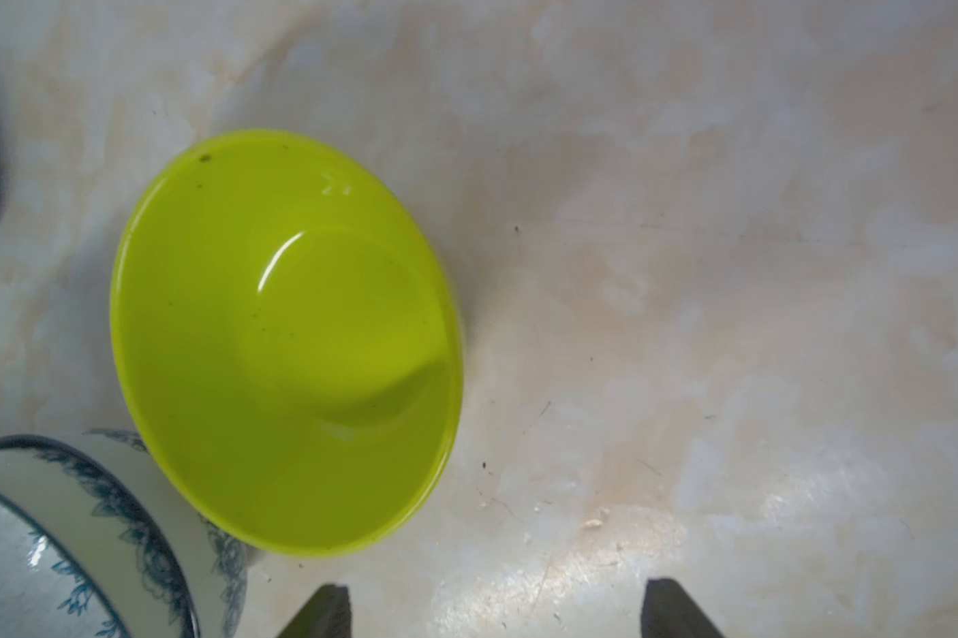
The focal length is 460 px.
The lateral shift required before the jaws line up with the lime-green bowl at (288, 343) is 7.7 cm to the left.
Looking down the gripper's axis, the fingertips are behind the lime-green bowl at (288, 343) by 8.9 cm.
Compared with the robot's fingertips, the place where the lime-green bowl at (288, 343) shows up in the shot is higher.
